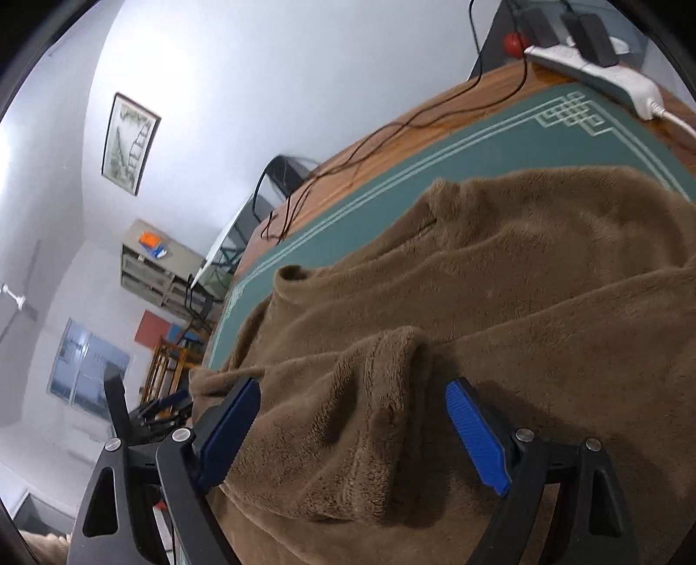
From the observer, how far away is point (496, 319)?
127mm

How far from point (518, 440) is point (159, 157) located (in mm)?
2860

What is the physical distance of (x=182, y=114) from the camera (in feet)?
4.636

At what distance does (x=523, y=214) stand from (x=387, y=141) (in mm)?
343

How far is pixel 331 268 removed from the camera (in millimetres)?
268

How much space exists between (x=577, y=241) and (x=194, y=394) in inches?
17.42

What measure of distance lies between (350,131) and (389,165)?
1592 millimetres

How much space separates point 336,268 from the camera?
0.261 metres

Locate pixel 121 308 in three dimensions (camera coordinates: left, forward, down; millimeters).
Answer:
(3736, 3187, 68)

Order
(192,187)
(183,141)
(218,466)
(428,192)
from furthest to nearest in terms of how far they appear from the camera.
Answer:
(192,187) → (183,141) → (428,192) → (218,466)

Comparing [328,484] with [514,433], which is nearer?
[514,433]

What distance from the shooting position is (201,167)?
6.246 ft

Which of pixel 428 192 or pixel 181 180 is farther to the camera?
pixel 181 180

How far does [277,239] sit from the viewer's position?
1.774 ft

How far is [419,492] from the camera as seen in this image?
0.109 m

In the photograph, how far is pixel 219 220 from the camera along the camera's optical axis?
2484 millimetres

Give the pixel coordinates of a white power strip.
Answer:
[609,74]

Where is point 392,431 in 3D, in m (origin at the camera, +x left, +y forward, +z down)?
(-0.019, 0.114, 0.059)
